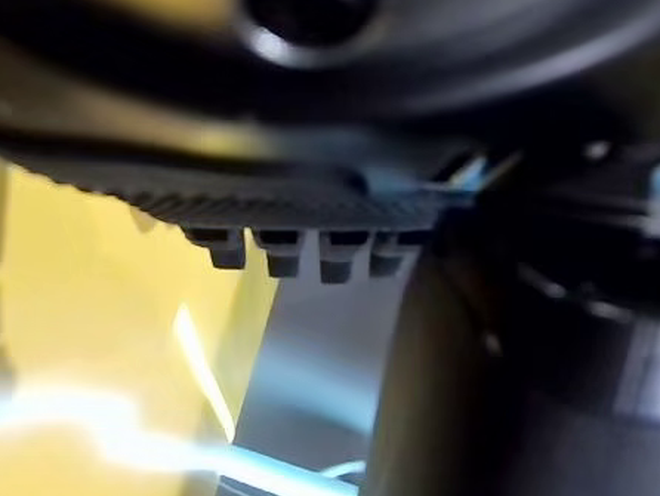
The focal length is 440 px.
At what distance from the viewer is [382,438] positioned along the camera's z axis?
0.214ft

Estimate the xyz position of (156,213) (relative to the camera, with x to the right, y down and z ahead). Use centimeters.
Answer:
(-2.9, -0.6, 7.5)

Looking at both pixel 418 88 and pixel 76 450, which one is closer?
pixel 418 88

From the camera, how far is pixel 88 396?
169 millimetres

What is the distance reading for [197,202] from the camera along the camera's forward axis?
0.067 meters

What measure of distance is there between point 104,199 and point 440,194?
0.418 ft

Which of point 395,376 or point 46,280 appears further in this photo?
point 46,280

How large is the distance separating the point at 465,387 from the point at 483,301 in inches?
0.41

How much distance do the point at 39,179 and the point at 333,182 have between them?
102 mm

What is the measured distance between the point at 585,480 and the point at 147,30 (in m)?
0.065

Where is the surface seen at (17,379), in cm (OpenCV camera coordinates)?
(-9.6, 4.0, 12.9)

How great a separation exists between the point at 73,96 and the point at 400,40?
0.035 m

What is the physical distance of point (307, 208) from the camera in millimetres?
69

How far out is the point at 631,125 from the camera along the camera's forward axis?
57 mm

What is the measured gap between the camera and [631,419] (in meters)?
0.045

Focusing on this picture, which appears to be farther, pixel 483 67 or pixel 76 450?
pixel 76 450

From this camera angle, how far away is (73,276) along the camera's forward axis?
0.144 metres

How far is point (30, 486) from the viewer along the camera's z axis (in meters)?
0.147

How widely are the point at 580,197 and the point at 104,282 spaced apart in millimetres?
157

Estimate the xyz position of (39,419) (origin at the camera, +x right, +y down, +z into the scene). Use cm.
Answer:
(-10.0, 5.9, 14.4)

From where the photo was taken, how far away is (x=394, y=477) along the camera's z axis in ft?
0.198
